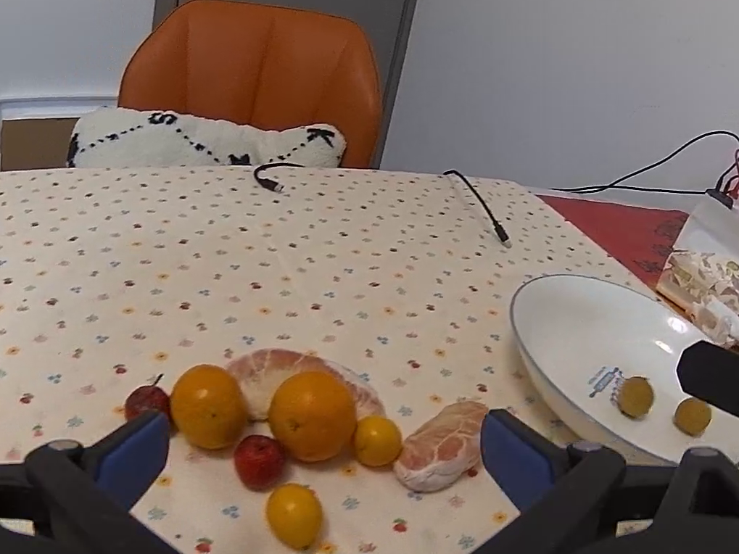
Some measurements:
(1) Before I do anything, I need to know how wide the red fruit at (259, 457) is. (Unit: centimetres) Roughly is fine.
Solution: around 2 cm
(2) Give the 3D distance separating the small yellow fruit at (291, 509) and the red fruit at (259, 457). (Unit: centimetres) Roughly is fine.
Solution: around 3 cm
